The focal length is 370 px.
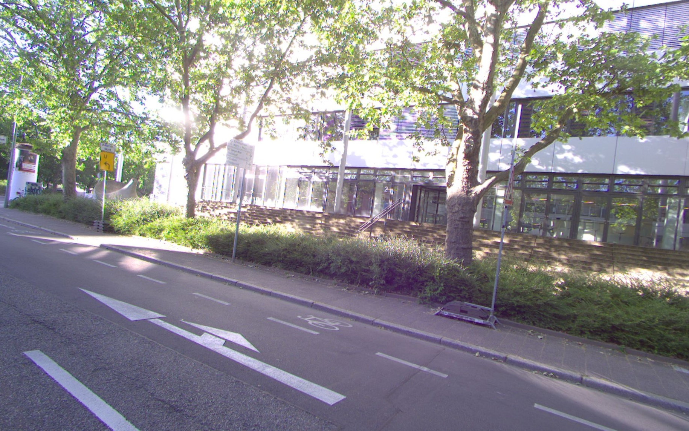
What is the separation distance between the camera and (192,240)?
12.7 m

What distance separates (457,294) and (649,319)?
10.9 ft

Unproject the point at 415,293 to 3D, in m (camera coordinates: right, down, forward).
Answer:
(1.63, 1.71, 8.44)

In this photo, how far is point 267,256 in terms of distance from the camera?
10855 mm

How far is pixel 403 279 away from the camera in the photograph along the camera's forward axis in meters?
8.61

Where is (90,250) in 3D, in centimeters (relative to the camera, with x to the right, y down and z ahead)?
(-743, 100, 1088)

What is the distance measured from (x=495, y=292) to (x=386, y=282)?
8.47 feet

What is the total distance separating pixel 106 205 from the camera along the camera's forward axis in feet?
53.7

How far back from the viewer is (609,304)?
7105 millimetres

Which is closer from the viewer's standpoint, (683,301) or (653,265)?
(683,301)

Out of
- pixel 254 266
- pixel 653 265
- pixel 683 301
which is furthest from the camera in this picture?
pixel 653 265

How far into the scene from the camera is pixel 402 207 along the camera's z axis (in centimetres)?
2274

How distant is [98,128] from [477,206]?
2360 cm

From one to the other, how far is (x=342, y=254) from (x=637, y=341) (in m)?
6.11

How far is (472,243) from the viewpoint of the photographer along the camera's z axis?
8.73 m

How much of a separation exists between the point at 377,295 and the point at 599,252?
31.6 ft

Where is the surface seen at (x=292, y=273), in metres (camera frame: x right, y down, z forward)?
(-1.43, 1.55, 10.24)

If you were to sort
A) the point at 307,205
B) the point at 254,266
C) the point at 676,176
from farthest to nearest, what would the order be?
1. the point at 307,205
2. the point at 676,176
3. the point at 254,266

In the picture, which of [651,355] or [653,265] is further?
[653,265]

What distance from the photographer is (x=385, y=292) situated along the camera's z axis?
876cm

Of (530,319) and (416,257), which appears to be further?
(416,257)

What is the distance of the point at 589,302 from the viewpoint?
24.0 feet

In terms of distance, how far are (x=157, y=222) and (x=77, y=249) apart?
151 inches
